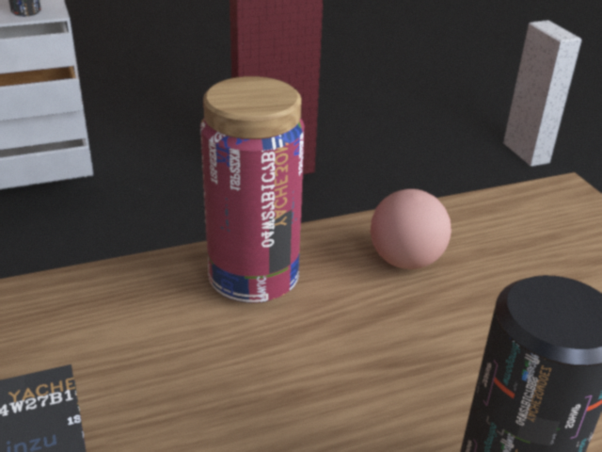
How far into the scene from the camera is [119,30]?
330.7cm

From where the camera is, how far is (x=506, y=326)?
0.969 ft

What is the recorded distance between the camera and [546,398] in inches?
11.54

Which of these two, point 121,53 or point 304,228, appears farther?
point 121,53

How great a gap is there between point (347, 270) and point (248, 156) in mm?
142

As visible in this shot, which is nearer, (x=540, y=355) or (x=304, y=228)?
(x=540, y=355)

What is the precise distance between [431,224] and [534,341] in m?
0.219

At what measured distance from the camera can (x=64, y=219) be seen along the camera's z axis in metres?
2.099

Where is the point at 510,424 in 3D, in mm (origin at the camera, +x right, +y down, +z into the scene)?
(88, 83, 310)

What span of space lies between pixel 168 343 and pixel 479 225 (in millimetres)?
263

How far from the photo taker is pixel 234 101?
433 millimetres

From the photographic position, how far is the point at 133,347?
463 mm

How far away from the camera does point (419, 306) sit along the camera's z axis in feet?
1.648

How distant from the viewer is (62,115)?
201.1 centimetres

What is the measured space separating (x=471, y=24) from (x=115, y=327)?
10.917 feet

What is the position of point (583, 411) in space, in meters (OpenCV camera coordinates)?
(0.114, 0.075, 0.298)

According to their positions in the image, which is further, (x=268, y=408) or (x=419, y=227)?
(x=419, y=227)
